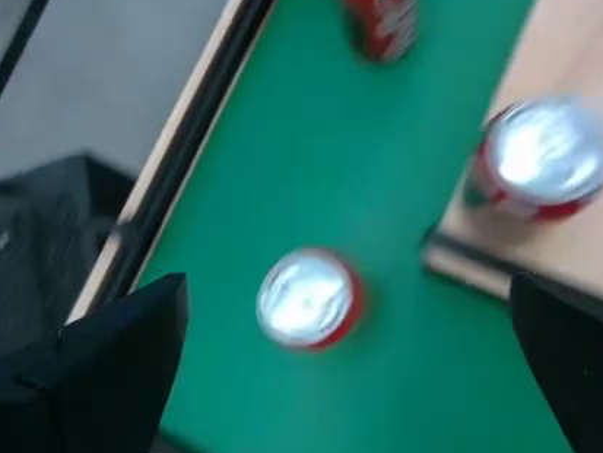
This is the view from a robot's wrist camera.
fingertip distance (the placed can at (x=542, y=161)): 15.9 centimeters.
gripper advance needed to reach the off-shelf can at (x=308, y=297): 14.5 centimeters.
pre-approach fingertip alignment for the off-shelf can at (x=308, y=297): Left by 1.0 centimeters and down by 8.5 centimeters.
